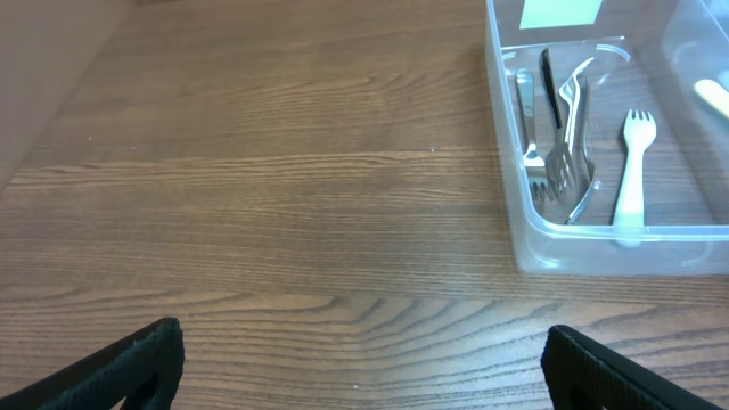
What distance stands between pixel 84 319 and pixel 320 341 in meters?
0.237

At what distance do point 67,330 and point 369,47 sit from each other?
1.527ft

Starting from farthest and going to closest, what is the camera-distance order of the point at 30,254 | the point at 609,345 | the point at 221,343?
1. the point at 30,254
2. the point at 221,343
3. the point at 609,345

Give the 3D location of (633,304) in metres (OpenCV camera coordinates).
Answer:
(0.206, 0.075, 0.281)

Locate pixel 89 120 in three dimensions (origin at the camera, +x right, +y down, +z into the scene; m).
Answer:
(-0.391, -0.122, 0.518)

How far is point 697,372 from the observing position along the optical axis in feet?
0.827

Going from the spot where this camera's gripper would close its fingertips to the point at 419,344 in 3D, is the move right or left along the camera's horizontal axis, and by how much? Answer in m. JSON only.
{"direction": "right", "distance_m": 0.044}

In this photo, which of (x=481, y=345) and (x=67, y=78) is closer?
(x=481, y=345)

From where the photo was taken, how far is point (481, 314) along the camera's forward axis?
29.6 centimetres

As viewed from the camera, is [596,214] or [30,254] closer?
[596,214]

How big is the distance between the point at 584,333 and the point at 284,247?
26.3cm

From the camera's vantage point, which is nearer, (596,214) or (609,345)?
(609,345)

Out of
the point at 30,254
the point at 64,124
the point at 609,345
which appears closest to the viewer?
the point at 609,345

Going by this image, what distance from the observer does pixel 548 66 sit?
41.4 centimetres

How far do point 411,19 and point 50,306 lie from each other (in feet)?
1.784

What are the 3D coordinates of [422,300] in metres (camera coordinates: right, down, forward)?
(0.047, 0.078, 0.310)

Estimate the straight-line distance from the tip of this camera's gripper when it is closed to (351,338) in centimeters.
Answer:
22.0

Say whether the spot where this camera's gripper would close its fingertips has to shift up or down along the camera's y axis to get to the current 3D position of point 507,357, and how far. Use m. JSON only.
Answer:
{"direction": "down", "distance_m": 0.080}

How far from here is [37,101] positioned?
518mm

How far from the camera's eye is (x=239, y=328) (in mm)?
322

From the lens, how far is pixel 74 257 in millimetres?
392

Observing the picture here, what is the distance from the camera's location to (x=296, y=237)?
14.21 inches

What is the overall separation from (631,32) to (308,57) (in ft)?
1.291

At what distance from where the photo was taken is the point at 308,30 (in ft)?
1.786

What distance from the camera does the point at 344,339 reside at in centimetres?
30.2

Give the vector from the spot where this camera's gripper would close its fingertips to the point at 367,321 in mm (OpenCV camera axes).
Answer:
(2, 62, 212)

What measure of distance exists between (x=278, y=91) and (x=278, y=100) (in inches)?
0.70
